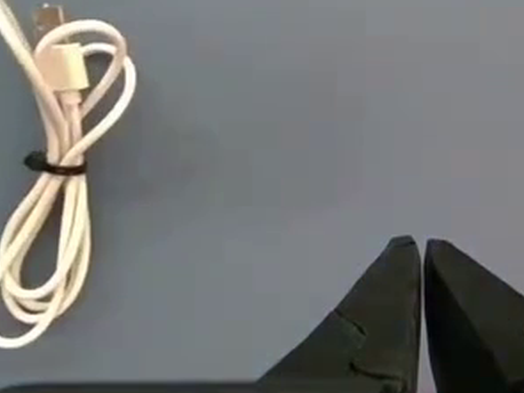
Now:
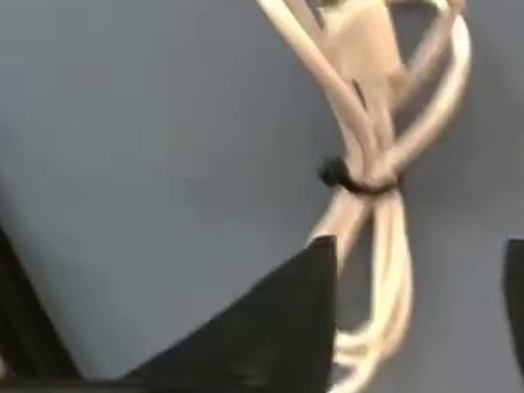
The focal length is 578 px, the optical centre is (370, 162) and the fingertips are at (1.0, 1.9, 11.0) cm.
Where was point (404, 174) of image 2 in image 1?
[89, 160]
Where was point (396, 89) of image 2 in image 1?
[84, 101]
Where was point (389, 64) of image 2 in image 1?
[80, 83]
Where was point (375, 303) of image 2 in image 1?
[59, 262]
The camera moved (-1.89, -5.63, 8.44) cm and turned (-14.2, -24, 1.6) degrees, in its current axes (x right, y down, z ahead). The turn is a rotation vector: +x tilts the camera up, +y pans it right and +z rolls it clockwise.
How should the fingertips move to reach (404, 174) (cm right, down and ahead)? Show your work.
Match in image 1: (89, 160)
Lens distortion: small
Corrected for the turn = (89, 160) rotated by (14.2, 24, -1.6) degrees = (346, 23)
Shift in y = 23 - 174 = -151 px
Pixels from centre = 23 - 162 = -139 px
Depth = (focal length * move down - pixels from centre * move ahead) / shift = (578 * (-5.63) - (-139) * 8.44) / (-151) = (-3254.14 - (-1173.16)) / (-151) = -2080.98 / (-151) = 13.8 cm
Right of the camera = (x - centre x) * depth / focal length = (404 - 370) * 13.8 / 578 = 0.8 cm
Down from the camera = (y - centre y) * depth / focal length = (174 - 162) * 13.8 / 578 = 0.3 cm
From the fingertips = (right, down, depth) - fingertips = (0.8, 0.3, 13.8) - (1.0, 1.9, 11.0) = (-0.2, -1.6, 2.8) cm
Is that point where the fingertips would close? no
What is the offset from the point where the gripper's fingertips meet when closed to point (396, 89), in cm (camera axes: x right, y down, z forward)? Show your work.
Match in image 1: (84, 101)
Lens distortion: small
Corrected for the turn = (84, 101) rotated by (14.2, 24, -1.6) degrees = (337, -33)
Shift in y = -33 - 89 = -122 px
Pixels from centre = -33 - 162 = -195 px
Depth = (focal length * move down - pixels from centre * move ahead) / shift = (578 * (-5.63) - (-195) * 8.44) / (-122) = (-3254.14 - (-1645.8)) / (-122) = -1608.34 / (-122) = 13.2 cm
Right of the camera = (x - centre x) * depth / focal length = (396 - 370) * 13.2 / 578 = 0.6 cm
Down from the camera = (y - centre y) * depth / focal length = (89 - 162) * 13.2 / 578 = -1.7 cm
From the fingertips = (right, down, depth) - fingertips = (0.6, -1.7, 13.2) - (1.0, 1.9, 11.0) = (-0.4, -3.6, 2.2) cm
Is that point where the fingertips would close? no
